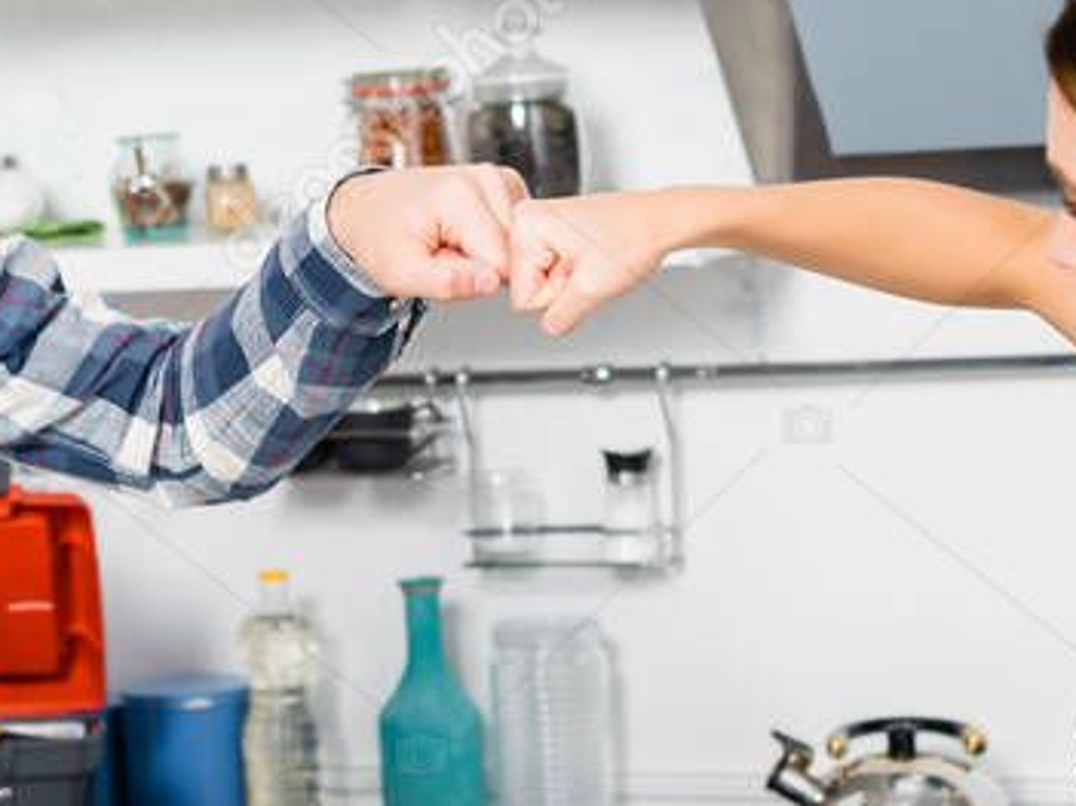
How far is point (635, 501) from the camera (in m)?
3.068
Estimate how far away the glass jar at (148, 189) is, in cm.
313.7
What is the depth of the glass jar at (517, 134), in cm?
294.7
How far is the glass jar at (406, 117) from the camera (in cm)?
298.4
